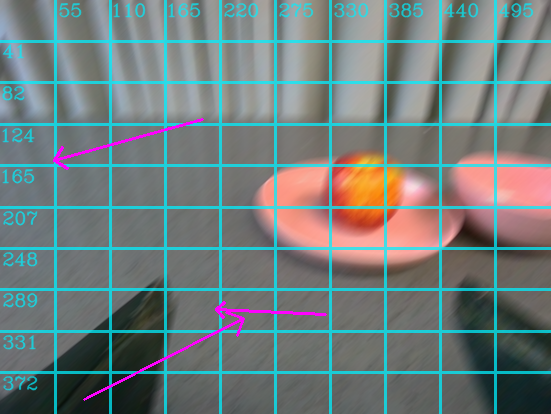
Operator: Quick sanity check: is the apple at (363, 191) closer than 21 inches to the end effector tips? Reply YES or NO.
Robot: YES
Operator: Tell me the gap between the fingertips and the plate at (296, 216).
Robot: Looks like 10.2 inches.
